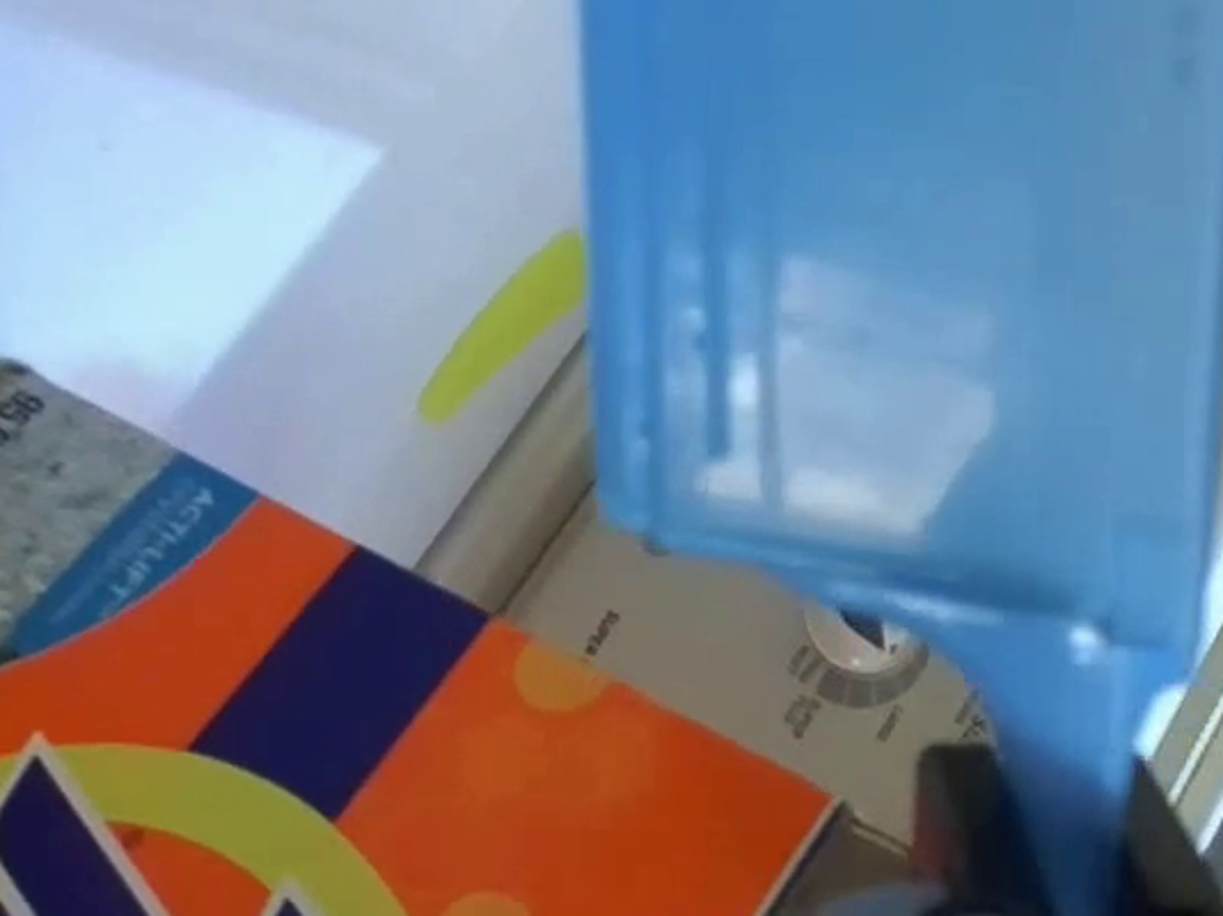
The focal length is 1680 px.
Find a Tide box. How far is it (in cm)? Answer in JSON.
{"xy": [40, 901], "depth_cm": 25.9}
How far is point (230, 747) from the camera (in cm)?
26.7
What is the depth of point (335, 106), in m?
0.37
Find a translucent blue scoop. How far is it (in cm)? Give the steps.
Location: (917, 26)
Edges: (596, 406), (1219, 406)
Apparent span = 1219 - 596 = 623 px
Real span ≈ 5.4 cm
Depth = focal length × real span / apparent span = 1680 × 5.4 / 623 = 14.6 cm
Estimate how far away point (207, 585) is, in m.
0.28
